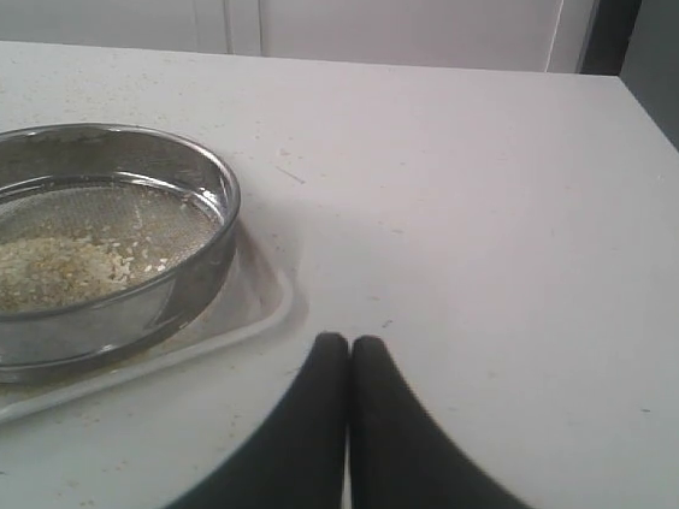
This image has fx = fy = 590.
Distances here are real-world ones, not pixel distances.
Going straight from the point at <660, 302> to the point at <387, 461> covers 376 mm.
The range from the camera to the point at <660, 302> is 392 mm.
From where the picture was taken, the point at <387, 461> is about 76 mm away.
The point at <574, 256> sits 427 mm from the camera.
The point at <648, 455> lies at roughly 303 mm from the camera.
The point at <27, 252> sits 374 mm from the camera.
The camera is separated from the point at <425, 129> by 580 mm.
